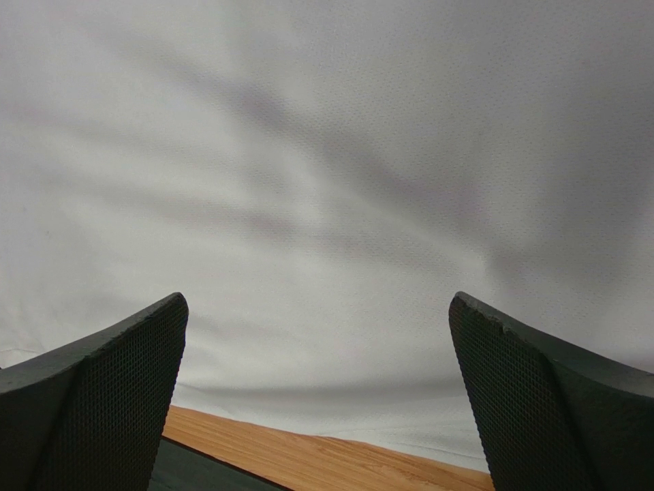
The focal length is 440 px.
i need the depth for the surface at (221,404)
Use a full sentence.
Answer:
The camera's distance to the surface at (221,404) comes out to 29.2cm.
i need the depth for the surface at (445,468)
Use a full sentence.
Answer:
The camera's distance to the surface at (445,468) comes out to 22.7cm.
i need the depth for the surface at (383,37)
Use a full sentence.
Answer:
The camera's distance to the surface at (383,37) comes out to 14.8cm.
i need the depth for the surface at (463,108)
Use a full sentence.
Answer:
The camera's distance to the surface at (463,108) comes out to 14.7cm.
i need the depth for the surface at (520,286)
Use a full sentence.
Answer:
The camera's distance to the surface at (520,286) comes out to 16.5cm.
